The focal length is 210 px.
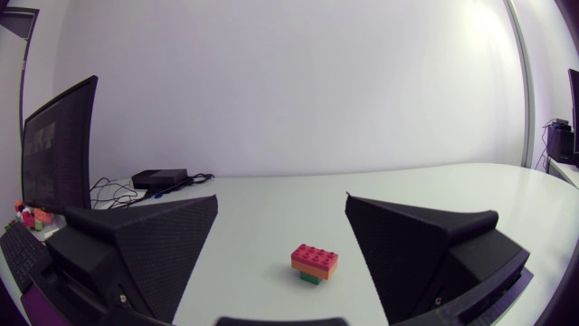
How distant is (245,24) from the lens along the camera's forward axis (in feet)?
2.314

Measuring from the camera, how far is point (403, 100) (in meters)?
0.693

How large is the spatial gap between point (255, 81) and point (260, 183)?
38.1cm

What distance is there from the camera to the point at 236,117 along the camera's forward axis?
31.17 inches

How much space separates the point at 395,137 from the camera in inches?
28.58

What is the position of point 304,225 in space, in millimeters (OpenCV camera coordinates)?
(56, 177, 437)

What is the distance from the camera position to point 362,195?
561mm

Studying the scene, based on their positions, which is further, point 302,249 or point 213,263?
point 213,263

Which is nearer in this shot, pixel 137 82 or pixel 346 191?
pixel 346 191

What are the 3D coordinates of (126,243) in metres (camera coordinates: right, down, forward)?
(-0.046, 0.029, 0.044)

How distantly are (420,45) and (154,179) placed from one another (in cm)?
121.4

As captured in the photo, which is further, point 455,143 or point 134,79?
point 134,79

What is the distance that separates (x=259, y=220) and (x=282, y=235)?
0.299 ft

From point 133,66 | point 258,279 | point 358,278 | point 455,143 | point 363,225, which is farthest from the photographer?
point 133,66

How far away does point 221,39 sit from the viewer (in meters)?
0.729

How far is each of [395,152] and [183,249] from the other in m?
0.839

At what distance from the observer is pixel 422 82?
66.3cm

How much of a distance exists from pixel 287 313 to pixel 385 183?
552 millimetres

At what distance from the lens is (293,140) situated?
784 millimetres

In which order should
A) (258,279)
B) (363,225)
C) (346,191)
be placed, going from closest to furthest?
1. (363,225)
2. (258,279)
3. (346,191)

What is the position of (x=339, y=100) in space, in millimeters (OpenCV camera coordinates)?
(223, -172, 730)

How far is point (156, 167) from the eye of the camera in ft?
2.915

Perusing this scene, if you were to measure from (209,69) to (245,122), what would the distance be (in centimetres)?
27.0
